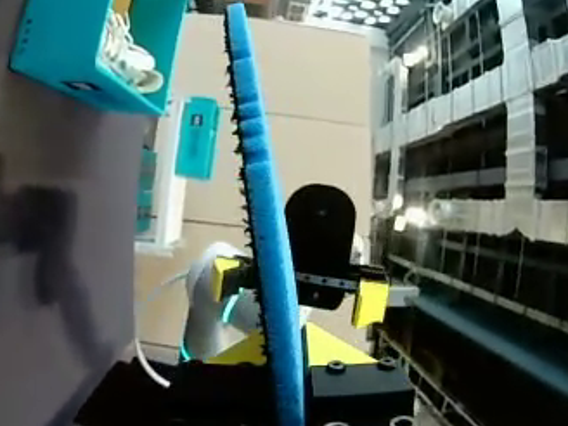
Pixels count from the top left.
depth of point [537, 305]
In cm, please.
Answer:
The distance from the camera to point [537, 305] is 487.0 centimeters.
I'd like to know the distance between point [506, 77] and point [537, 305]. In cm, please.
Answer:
In the real scene, point [506, 77] and point [537, 305] are separated by 395.1 centimeters, point to point.
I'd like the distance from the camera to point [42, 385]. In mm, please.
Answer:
Seen from the camera, point [42, 385] lies at a depth of 481 millimeters.
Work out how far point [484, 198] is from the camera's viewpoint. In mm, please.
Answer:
The camera sees point [484, 198] at a depth of 6123 millimeters.
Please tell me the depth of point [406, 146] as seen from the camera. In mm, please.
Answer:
From the lens, point [406, 146] is about 8006 millimeters away.
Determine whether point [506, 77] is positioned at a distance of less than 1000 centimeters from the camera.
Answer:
Yes
